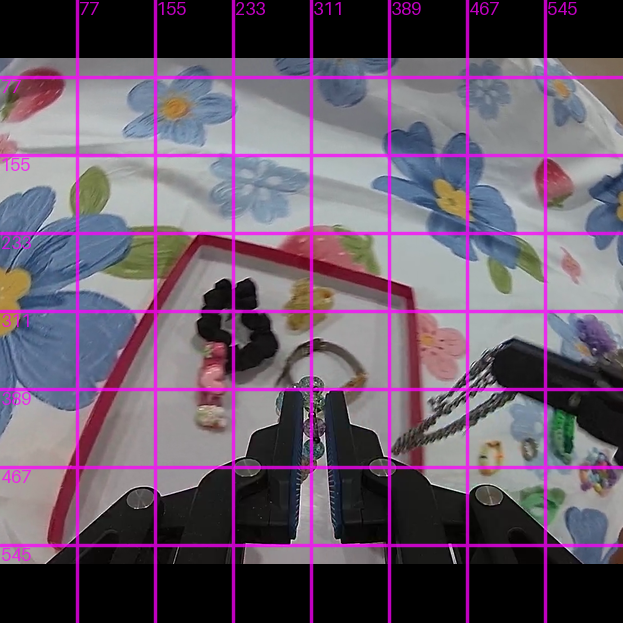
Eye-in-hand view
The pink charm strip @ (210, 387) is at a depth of 221 millimetres.
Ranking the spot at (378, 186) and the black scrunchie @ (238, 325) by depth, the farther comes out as the spot at (378, 186).
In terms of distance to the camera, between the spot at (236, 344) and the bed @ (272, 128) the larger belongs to the bed @ (272, 128).
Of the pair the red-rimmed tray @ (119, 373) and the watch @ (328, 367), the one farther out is the watch.
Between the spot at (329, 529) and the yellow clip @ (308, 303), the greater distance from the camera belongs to the yellow clip @ (308, 303).
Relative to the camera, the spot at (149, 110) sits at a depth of 357 millimetres.
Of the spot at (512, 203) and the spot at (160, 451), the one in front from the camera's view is the spot at (160, 451).
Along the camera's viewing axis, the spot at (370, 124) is 449 millimetres out.
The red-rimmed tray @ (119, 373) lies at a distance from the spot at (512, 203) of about 659 millimetres.
